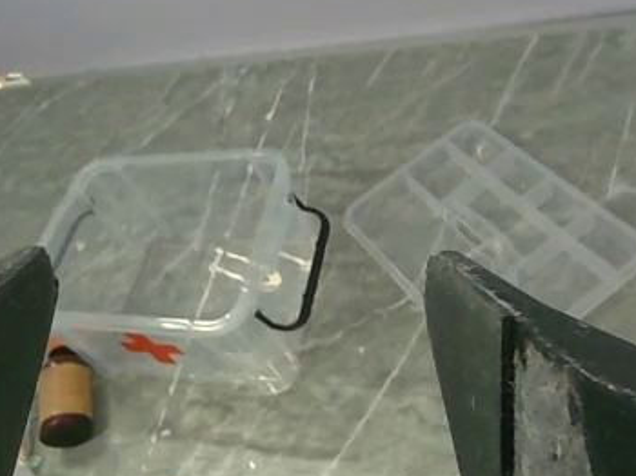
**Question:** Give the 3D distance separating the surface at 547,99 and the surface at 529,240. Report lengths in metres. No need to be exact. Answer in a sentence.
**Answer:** Taking depth into account, the surface at 547,99 and the surface at 529,240 are 0.16 metres apart.

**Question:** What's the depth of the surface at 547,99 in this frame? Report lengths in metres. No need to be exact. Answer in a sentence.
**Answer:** The picture puts the surface at 547,99 at a depth of 0.67 metres.

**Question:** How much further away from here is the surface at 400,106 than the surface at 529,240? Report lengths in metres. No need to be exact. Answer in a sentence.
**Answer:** From the camera, the surface at 400,106 is more distant than the surface at 529,240 by 0.13 metres.

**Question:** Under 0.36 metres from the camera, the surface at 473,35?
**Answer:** No.

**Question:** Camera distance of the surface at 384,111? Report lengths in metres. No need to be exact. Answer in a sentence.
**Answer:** The distance from the camera to the surface at 384,111 comes out to 0.73 metres.

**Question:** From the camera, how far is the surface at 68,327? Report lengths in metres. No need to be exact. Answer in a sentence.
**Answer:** The picture puts the surface at 68,327 at a depth of 0.56 metres.

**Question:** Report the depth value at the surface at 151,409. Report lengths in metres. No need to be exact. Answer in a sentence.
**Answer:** The range from the camera to the surface at 151,409 is 0.62 metres.

